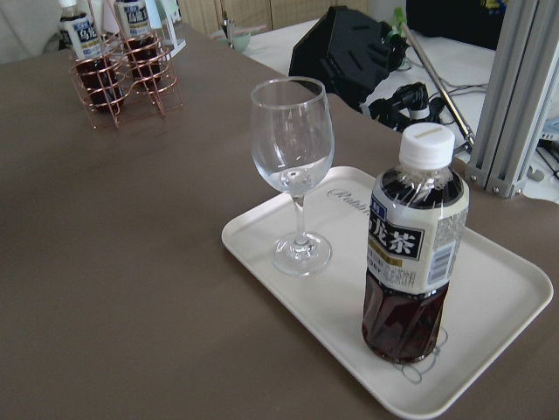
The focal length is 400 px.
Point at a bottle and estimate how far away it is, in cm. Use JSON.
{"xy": [420, 197], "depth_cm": 25.6}
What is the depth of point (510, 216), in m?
0.506
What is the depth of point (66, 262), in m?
0.503
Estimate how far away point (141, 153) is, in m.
0.727
